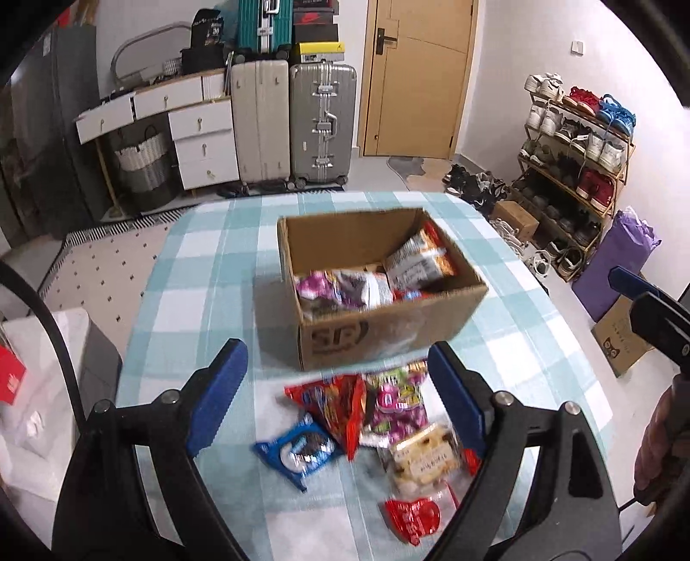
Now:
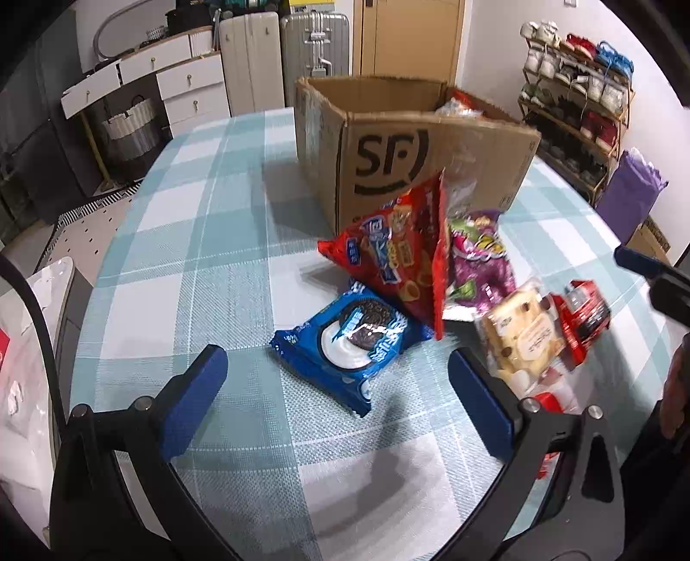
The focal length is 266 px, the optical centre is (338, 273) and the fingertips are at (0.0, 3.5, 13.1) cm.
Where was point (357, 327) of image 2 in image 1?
[301, 450]
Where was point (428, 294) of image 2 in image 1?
[344, 440]
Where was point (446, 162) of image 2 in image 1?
[386, 332]
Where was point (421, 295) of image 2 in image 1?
[341, 438]
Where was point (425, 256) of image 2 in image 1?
[345, 419]
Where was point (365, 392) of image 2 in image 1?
[303, 484]
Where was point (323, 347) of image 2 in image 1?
[281, 458]
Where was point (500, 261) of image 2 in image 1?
[413, 411]
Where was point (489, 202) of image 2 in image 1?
[434, 339]
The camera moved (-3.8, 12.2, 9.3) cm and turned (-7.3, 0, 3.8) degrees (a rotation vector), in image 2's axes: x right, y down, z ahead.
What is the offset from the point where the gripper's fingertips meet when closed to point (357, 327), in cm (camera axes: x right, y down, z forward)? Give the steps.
Match in image 1: (301, 450)
Lens distortion: too large to triangulate
Depth ≈ 16.3 cm
Right of the camera = (x - centre x) * depth / focal length = (357 - 338) * 16.3 / 266 = 1.2 cm
Down from the camera = (y - centre y) * depth / focal length = (327 - 273) * 16.3 / 266 = 3.3 cm
Offset = (right, down, depth) - fingertips = (1.2, 3.3, 16.3) - (0.0, 3.5, 13.1) = (1.2, -0.2, 3.2) cm
Between the fingers? no
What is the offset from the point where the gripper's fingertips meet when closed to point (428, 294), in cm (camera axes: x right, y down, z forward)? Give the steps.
Match in image 1: (344, 440)
Lens distortion: too large to triangulate
Depth ≈ 15.8 cm
Right of the camera ≈ 5.5 cm
Down from the camera ≈ 1.4 cm
Offset = (right, down, depth) - fingertips = (5.5, 1.4, 15.8) - (0.0, 3.5, 13.1) = (5.5, -2.1, 2.7) cm
Between the fingers? no
